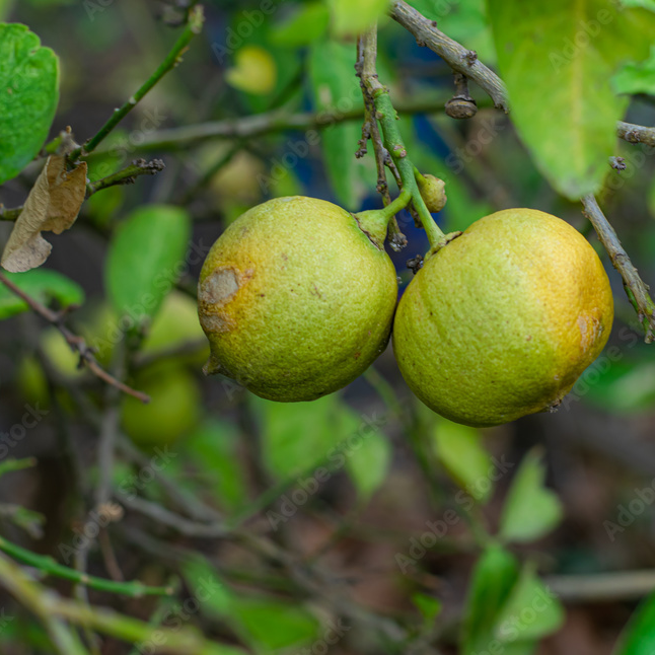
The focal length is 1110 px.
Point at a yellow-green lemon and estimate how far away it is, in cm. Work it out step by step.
Pixel: (504, 318)
Endpoints: (417, 395), (587, 241)
Apparent span = √((587 - 417)² + (395 - 241)²) = 229 px
Real span ≈ 6.2 cm
Depth = focal length · real span / apparent span = 1110 · 6.2 / 229 = 30.1 cm
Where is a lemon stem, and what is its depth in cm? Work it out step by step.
Pixel: (404, 169)
Endpoints: (375, 90), (434, 250)
Apparent span = √((434 - 375)² + (250 - 90)²) = 171 px
Real span ≈ 4.8 cm
Depth = focal length · real span / apparent span = 1110 · 4.8 / 171 = 31.2 cm
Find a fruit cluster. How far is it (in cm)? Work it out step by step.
Pixel: (441, 322)
Endpoints: (198, 292), (611, 322)
Apparent span = √((611 - 198)² + (322 - 292)²) = 414 px
Real span ≈ 11.3 cm
Depth = focal length · real span / apparent span = 1110 · 11.3 / 414 = 30.3 cm
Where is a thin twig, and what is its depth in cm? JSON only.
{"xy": [56, 321], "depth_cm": 37.3}
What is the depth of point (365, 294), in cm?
30.6
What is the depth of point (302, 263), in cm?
30.0
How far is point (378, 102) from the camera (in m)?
0.31
